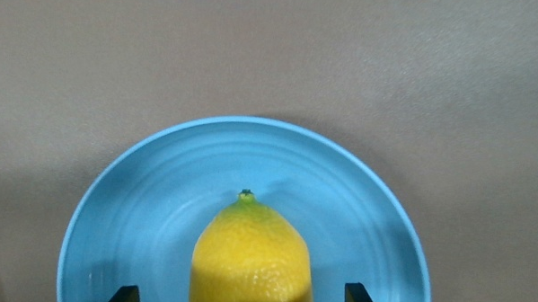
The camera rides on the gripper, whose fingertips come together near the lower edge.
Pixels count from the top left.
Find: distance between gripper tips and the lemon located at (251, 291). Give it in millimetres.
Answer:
24 mm
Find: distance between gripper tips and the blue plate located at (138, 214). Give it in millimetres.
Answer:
75 mm
